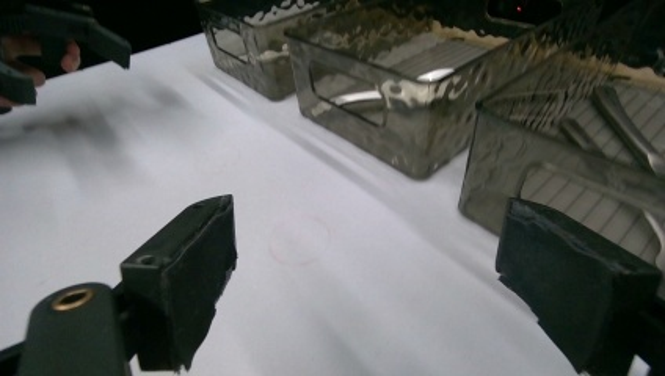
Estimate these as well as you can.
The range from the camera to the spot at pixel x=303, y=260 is 8.0 inches.
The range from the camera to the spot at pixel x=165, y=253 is 2.6 inches.
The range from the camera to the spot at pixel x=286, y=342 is 6.6 inches.
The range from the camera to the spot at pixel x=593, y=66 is 10.7 inches.
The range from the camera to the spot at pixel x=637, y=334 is 2.5 inches.
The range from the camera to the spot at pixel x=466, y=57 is 15.3 inches.
